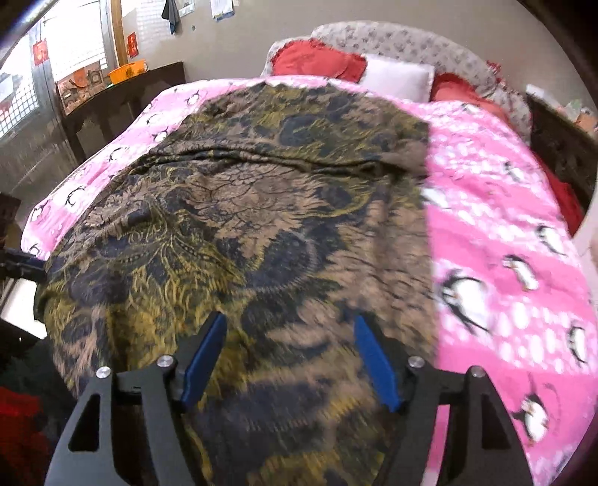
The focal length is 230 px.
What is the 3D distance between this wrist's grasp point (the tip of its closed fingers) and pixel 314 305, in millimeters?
16

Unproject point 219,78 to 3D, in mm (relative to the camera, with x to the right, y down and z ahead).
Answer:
(-519, -1307, 1268)

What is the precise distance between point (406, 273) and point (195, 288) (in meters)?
0.14

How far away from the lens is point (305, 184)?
221 mm

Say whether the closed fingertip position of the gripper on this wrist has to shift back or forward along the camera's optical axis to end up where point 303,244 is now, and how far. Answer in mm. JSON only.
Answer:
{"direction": "forward", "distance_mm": 36}

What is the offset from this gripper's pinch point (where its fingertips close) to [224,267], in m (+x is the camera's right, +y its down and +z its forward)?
(-0.045, -0.028, 0.024)

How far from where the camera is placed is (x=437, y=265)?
0.14 meters

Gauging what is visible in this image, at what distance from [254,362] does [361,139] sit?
27.6 centimetres

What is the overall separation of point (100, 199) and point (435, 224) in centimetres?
41.2

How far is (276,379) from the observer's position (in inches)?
4.15

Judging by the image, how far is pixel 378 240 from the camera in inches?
6.02

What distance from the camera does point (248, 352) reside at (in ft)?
0.39

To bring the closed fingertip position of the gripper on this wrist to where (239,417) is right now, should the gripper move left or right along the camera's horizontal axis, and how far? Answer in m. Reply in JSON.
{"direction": "left", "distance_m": 0.026}

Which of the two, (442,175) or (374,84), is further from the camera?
(374,84)

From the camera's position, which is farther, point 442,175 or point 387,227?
point 442,175

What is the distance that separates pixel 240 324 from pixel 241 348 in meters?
0.01

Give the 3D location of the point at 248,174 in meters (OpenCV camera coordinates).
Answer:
(-0.043, -0.084, 0.227)

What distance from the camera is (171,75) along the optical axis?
3.900 ft

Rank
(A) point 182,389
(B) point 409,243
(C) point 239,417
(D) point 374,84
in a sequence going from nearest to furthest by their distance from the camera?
(A) point 182,389 < (C) point 239,417 < (B) point 409,243 < (D) point 374,84

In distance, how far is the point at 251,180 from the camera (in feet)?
0.72

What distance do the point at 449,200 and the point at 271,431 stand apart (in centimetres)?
26.4

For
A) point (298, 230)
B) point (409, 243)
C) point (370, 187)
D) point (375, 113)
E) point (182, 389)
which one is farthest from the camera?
point (375, 113)

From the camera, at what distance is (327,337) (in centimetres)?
11.7

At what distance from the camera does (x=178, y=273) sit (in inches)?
5.68

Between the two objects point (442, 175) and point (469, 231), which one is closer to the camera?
point (469, 231)

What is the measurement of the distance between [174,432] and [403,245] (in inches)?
6.57

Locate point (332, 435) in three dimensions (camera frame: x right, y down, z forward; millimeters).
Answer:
(20, 83, 80)
